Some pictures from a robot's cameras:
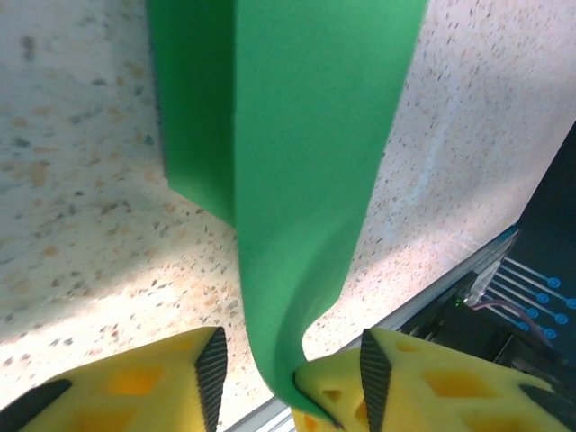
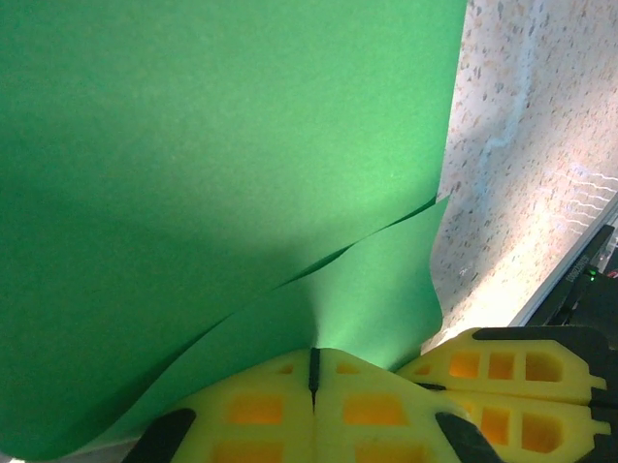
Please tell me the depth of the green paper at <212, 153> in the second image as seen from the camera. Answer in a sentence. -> By my estimate, the green paper at <212, 153> in the second image is 54 mm from the camera.
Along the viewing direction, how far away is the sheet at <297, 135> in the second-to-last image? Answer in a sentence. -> The sheet at <297, 135> in the second-to-last image appears at a camera distance of 108 mm.
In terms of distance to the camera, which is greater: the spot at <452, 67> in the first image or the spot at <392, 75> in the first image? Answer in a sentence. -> From the camera's viewpoint, the farther of the spot at <452, 67> in the first image and the spot at <392, 75> in the first image is the spot at <452, 67> in the first image.
